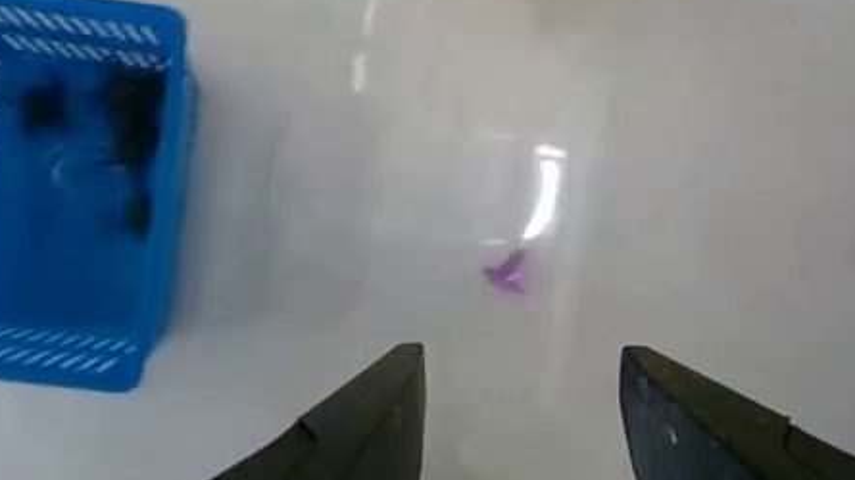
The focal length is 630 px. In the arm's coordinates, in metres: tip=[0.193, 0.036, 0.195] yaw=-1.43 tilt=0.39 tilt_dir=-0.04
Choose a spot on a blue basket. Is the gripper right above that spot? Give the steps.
Blue basket: at (12, 256)
Spot straight below the gripper: (462, 318)
Offset right in the picture ≈ -0.211 m
Offset up in the picture ≈ 0.031 m
Picture right, in the arm's axes = (cos(yaw), sin(yaw)) = (cos(-1.43), sin(-1.43)) = (0.140, -0.990)
Picture up, in the arm's axes = (-sin(yaw), cos(yaw)) = (0.990, 0.140)
Move = offset right * picture right + offset up * picture up = -0.211 * (0.140, -0.990) + 0.031 * (0.990, 0.140) = (0.001, 0.213) m
Target = tip + move = (0.193, 0.036) + (0.001, 0.213) = (0.194, 0.249) m
Length of the move = sqrt(0.001^2 + 0.213^2) = 0.213 m
Lined up (within 0.02 m)? 0.213 >= 0.02, so no
